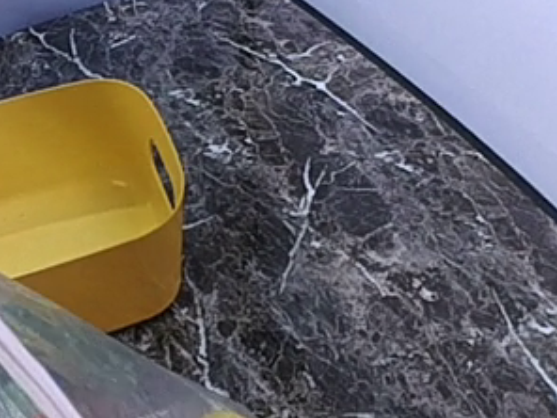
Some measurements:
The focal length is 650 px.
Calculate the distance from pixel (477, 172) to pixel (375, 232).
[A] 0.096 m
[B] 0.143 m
B
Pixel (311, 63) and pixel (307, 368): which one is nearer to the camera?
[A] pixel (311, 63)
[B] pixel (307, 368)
B
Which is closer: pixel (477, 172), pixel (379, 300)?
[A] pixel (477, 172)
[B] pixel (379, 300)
B
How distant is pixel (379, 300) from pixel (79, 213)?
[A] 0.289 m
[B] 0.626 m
A
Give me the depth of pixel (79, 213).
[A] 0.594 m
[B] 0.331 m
A
